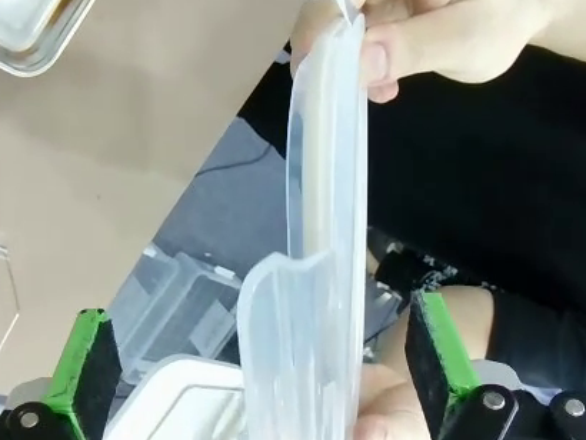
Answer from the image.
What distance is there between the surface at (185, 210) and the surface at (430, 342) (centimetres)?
175.7 cm

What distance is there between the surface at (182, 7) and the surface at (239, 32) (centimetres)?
7.8 cm

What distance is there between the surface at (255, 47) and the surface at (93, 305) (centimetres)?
36.6 cm

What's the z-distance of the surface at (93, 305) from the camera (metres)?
0.605 m

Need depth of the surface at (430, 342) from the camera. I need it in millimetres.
120 mm

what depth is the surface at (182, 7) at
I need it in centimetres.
49.2 cm

